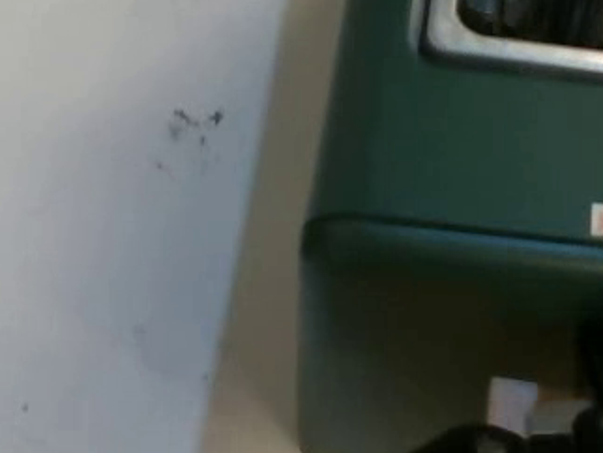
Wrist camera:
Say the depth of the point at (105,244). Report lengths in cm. roughly 36.5 centimetres
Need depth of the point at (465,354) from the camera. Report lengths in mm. roughly 216 millimetres
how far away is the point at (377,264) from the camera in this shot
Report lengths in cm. roughly 19.0 centimetres
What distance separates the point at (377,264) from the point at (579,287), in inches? roughly 1.3 inches
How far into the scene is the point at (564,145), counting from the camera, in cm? roughly 19.2 centimetres
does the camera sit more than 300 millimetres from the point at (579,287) no
